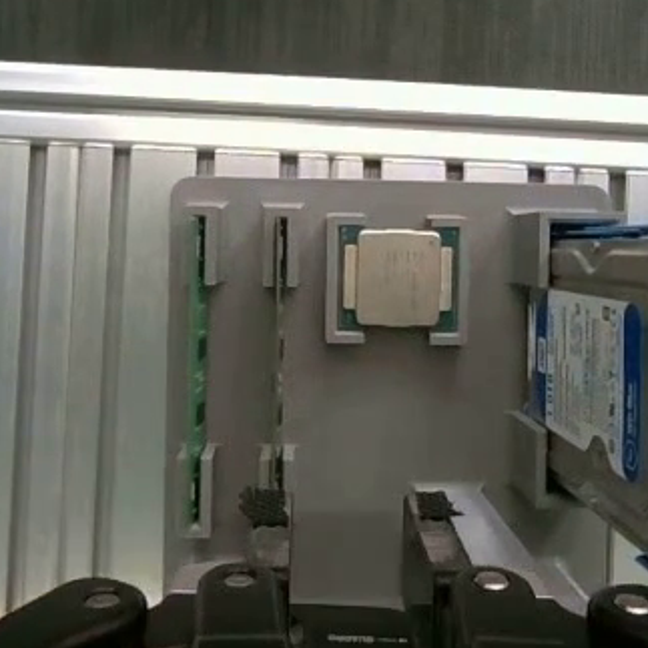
Input: gripper aperture needed for the square silver processor near 398,261? Tell me briefly.
Output: 4.3 cm or so.
